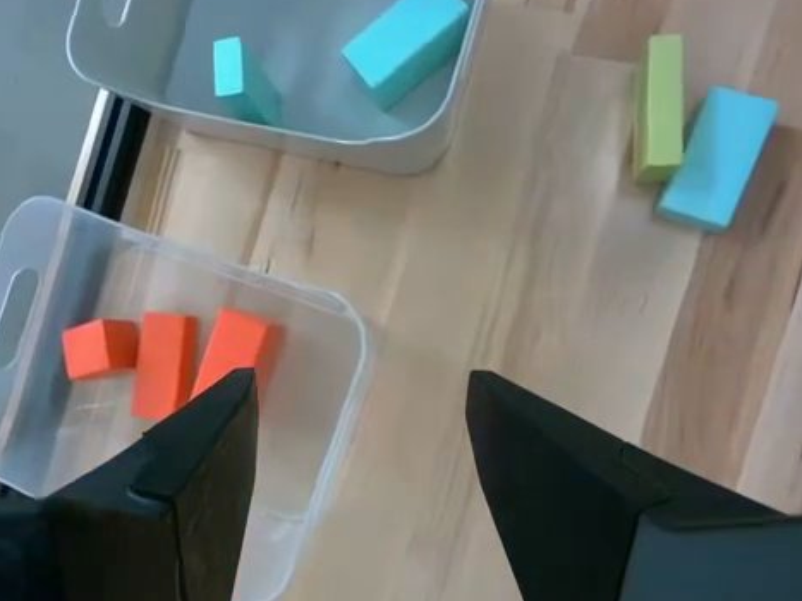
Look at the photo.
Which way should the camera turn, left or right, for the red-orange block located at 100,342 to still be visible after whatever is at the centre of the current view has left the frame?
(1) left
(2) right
1
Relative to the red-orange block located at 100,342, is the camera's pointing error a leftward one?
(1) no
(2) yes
1
